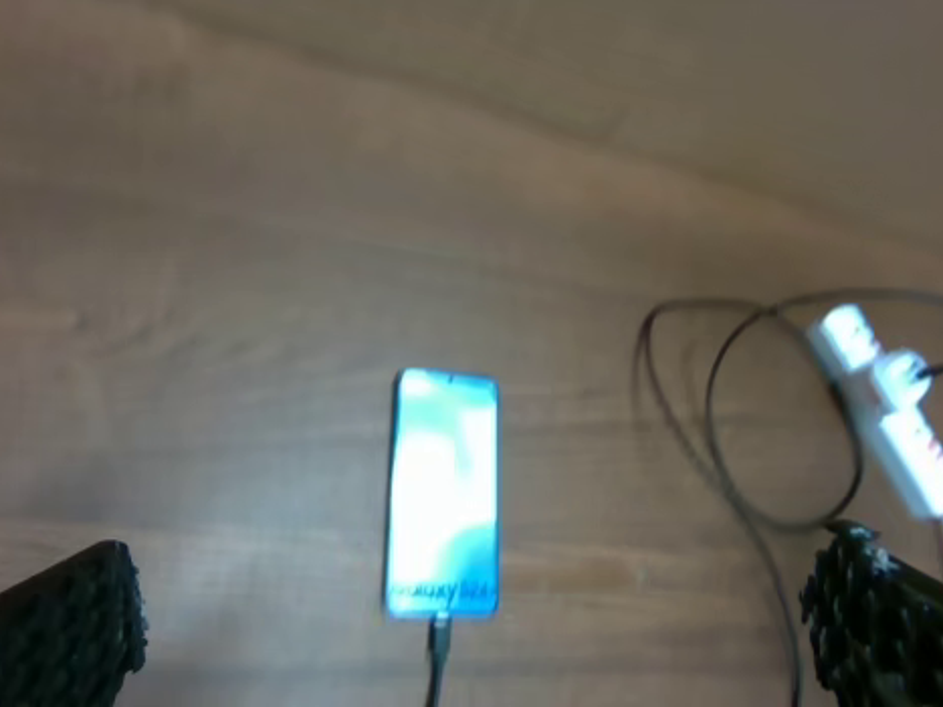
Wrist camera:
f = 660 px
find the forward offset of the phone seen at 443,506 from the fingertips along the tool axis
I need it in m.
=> Approx. 0.271 m
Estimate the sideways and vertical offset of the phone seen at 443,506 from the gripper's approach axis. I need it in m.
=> Left by 0.008 m / down by 0.214 m
